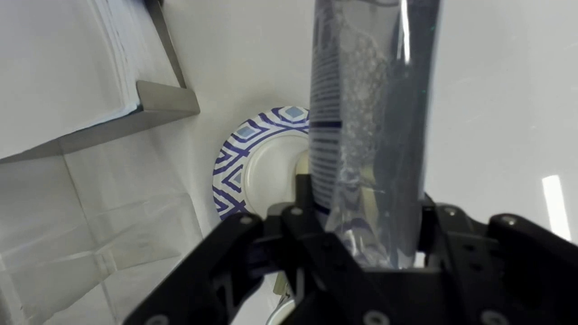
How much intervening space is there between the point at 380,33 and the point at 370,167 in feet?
0.178

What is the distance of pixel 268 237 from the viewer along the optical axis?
118 mm

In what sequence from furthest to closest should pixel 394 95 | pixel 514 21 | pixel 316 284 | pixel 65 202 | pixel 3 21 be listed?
pixel 65 202 → pixel 514 21 → pixel 3 21 → pixel 394 95 → pixel 316 284

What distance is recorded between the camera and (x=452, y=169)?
1.109 ft

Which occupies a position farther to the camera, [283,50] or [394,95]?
[283,50]

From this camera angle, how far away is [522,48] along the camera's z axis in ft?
1.038

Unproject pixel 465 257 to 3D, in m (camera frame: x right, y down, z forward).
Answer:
(0.049, 0.026, 0.093)

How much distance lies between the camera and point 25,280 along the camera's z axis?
296 millimetres

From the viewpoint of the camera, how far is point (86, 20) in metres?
0.222

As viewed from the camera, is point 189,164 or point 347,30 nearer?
point 347,30

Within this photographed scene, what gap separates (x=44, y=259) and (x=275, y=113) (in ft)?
0.866

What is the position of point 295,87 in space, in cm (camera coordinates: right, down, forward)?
(0.4, -7.8, 33.9)

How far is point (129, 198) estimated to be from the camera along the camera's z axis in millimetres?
372

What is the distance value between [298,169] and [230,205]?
0.256ft

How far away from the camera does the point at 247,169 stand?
0.350 metres

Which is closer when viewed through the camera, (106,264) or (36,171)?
(36,171)

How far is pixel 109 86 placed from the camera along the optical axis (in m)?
0.222

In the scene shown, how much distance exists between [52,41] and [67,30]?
0.013m

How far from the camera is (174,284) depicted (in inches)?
3.46

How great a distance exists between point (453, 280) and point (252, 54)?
0.988 ft

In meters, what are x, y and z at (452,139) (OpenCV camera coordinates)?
(0.162, -0.024, 0.334)

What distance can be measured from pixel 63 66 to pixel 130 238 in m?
0.218

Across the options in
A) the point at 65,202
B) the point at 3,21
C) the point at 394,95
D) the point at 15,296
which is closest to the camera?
the point at 394,95
